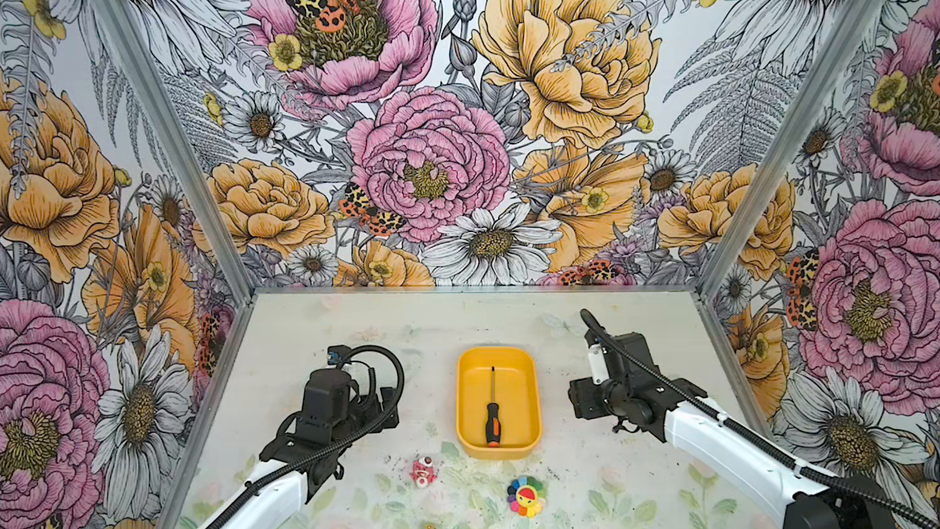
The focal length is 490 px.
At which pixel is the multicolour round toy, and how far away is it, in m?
(526, 494), 0.880 m
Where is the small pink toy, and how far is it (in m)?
(423, 474), 0.880 m
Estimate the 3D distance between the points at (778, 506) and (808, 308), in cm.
61.9
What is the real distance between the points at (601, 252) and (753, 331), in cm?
38.4
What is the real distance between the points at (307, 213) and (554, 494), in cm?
80.2
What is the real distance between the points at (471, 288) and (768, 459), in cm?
87.4
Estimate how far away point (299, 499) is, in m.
0.583
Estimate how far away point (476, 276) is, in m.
1.255
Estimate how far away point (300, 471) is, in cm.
57.9
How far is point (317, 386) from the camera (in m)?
0.645
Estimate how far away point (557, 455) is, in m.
0.954
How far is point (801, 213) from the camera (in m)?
0.944
